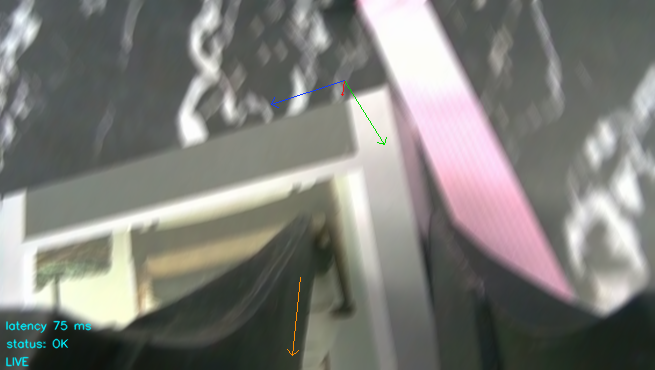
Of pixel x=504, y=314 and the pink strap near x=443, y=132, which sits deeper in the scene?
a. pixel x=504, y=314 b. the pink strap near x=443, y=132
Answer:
b
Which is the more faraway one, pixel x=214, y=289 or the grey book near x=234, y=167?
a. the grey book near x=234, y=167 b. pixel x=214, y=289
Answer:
a
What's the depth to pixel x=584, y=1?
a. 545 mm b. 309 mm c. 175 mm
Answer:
c
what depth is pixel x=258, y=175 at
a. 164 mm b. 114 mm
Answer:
a
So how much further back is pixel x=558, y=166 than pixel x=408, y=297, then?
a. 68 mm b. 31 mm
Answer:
b
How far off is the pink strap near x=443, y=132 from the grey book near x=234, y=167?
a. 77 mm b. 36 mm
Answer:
a
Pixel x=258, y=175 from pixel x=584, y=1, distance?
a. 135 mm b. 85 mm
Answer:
a
